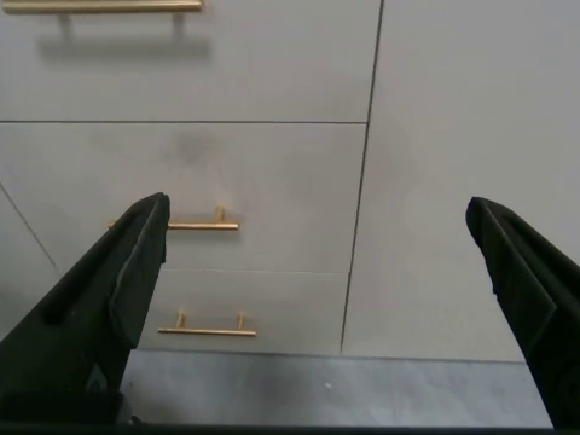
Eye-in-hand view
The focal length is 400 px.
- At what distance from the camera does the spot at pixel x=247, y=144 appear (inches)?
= 15
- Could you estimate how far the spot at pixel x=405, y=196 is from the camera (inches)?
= 16
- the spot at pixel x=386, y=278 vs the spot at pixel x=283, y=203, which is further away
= spot at pixel x=386, y=278
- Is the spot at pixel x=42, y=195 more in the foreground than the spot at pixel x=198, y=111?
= no
